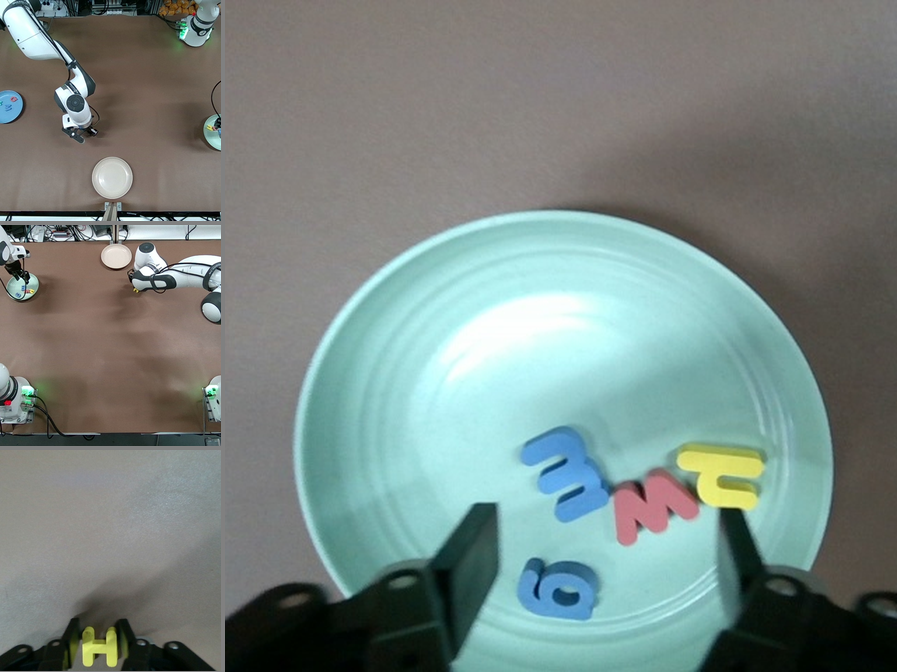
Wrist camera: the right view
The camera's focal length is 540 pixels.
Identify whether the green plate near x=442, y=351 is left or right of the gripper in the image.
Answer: Confirmed: left.
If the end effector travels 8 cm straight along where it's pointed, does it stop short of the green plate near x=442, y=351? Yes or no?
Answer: no
